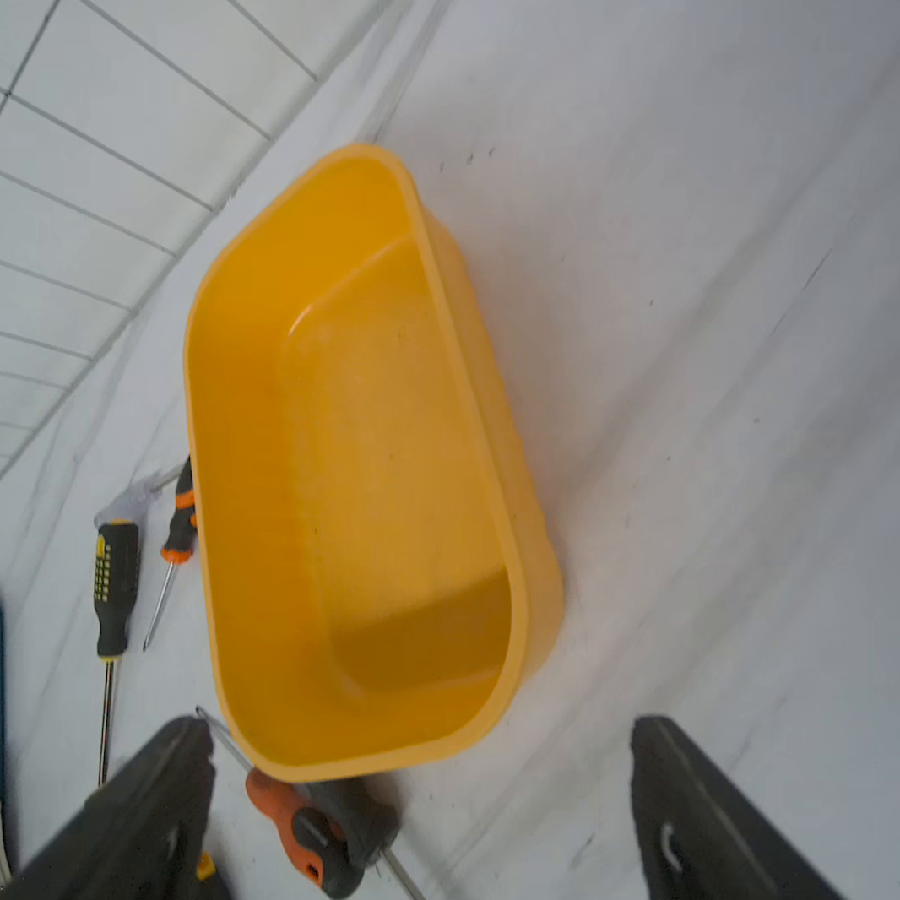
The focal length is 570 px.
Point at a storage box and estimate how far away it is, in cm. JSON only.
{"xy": [244, 371], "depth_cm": 33.7}
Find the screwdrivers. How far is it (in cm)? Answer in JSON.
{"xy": [116, 574], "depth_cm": 41.2}
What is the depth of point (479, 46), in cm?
30.8
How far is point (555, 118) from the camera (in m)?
0.271
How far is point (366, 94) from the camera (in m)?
0.362
